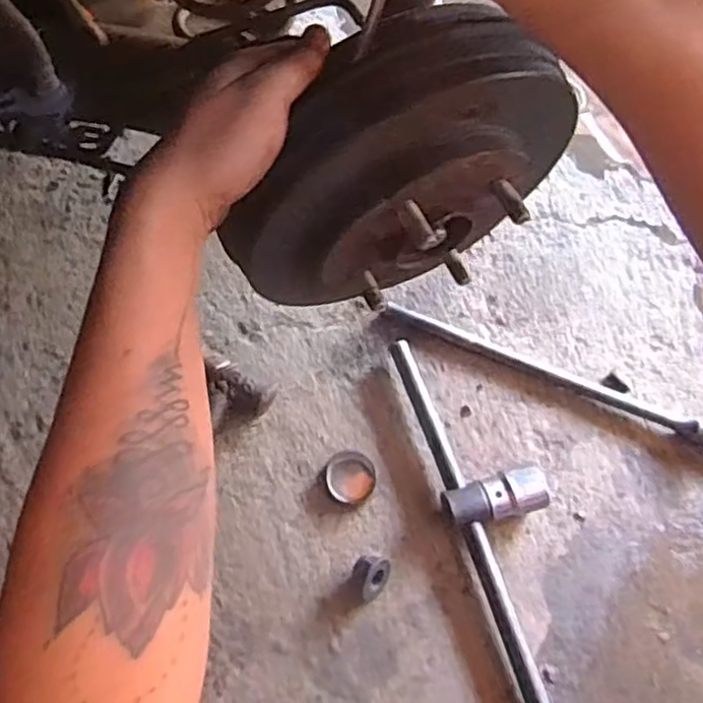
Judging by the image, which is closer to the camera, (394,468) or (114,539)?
(114,539)

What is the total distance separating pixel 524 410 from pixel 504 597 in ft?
0.618

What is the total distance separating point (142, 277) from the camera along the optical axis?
0.305 m

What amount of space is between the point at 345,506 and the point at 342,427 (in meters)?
0.078

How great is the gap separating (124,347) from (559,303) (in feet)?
2.094

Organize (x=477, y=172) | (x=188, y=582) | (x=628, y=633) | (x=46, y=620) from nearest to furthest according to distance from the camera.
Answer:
(x=46, y=620)
(x=188, y=582)
(x=477, y=172)
(x=628, y=633)

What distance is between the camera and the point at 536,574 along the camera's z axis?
29.12 inches

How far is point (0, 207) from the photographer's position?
2.616 feet

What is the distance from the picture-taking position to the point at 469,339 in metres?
0.810

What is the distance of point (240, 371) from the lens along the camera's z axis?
0.719 m

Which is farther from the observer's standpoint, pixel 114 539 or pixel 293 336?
pixel 293 336

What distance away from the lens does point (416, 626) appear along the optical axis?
70.4 cm

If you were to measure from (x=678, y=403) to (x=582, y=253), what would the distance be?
191 millimetres

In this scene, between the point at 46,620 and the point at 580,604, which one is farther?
the point at 580,604

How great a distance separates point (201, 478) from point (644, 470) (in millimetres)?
595

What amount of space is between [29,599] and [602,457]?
2.094 feet

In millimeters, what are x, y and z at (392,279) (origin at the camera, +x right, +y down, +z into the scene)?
(25, -49, 461)

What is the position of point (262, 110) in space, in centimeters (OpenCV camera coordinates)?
(-4.1, -11.2, 30.9)

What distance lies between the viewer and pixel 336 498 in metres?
0.737

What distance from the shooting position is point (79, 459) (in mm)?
287

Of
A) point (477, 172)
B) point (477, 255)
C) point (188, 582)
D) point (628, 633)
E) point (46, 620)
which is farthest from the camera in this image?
point (477, 255)

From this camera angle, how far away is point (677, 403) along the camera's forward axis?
2.673ft

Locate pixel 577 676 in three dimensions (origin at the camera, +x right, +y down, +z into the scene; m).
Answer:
(0.195, 0.281, 0.710)
